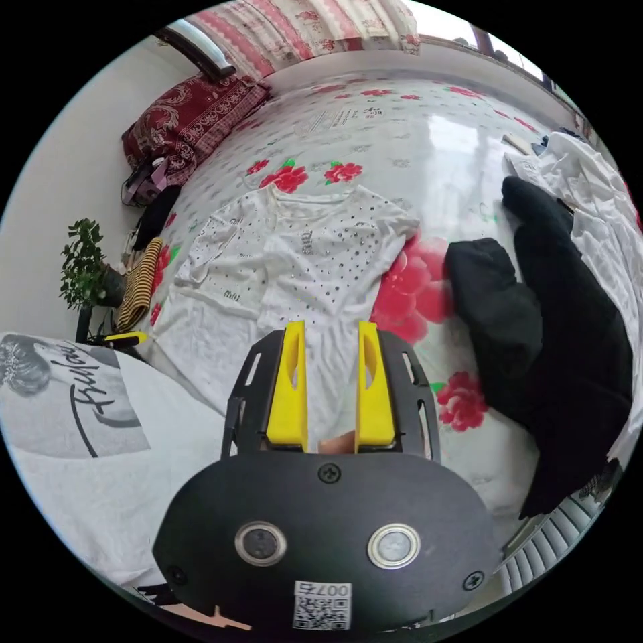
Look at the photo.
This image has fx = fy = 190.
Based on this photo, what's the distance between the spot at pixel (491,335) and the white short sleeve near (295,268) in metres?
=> 0.267
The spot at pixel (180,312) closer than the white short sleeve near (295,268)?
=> No
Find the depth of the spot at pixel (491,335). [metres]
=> 0.138
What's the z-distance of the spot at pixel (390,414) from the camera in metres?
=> 0.064
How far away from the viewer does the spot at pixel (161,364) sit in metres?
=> 0.362
